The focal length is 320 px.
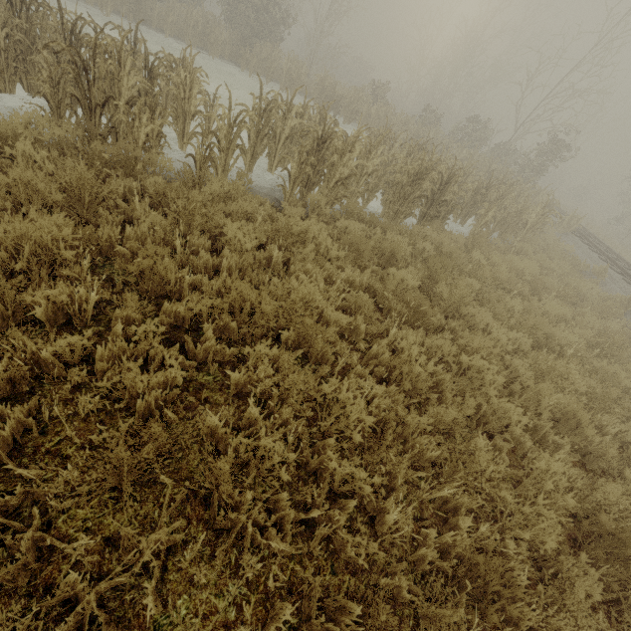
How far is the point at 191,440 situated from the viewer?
2.59m

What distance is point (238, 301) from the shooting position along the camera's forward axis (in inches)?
143

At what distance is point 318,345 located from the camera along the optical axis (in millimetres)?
3672

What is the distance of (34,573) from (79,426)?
950 millimetres

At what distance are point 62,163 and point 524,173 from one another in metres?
26.0

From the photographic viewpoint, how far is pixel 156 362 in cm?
294

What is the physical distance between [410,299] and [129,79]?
6.43 metres

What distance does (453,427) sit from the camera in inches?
149

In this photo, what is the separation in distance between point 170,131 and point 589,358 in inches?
439

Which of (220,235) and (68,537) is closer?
(68,537)

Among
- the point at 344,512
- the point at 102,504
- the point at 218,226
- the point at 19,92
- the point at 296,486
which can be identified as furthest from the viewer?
the point at 19,92

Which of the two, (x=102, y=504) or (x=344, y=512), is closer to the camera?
(x=102, y=504)

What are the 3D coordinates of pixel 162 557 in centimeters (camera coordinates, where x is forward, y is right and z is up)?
(207, -99, -158)

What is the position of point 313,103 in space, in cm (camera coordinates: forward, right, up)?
(2069, -17, 1380)

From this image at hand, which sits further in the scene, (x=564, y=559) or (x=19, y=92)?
(x=19, y=92)

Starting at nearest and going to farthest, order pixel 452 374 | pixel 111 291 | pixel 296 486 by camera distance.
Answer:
pixel 296 486
pixel 111 291
pixel 452 374

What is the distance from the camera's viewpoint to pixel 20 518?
2.07 m

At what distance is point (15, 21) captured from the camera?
569 cm

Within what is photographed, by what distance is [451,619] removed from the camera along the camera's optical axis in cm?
223

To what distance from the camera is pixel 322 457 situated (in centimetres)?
286

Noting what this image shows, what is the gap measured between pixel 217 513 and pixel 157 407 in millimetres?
1072

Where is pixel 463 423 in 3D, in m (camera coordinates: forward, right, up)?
(4.06, 1.88, -1.38)

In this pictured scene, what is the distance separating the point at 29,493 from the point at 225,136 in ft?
19.5
